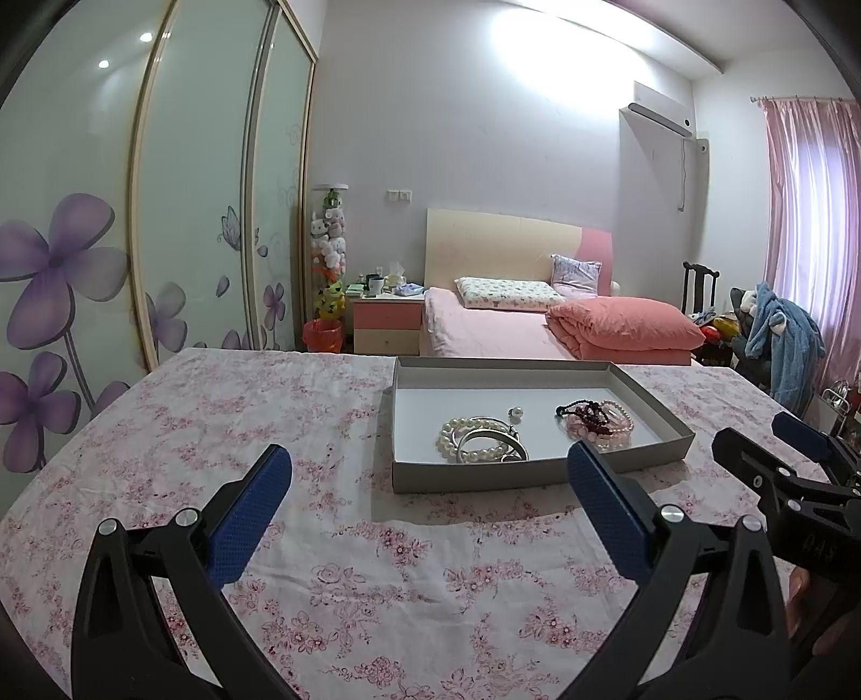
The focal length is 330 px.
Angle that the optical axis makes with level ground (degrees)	21°
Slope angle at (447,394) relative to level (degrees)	3°
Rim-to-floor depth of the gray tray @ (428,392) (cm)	3 cm
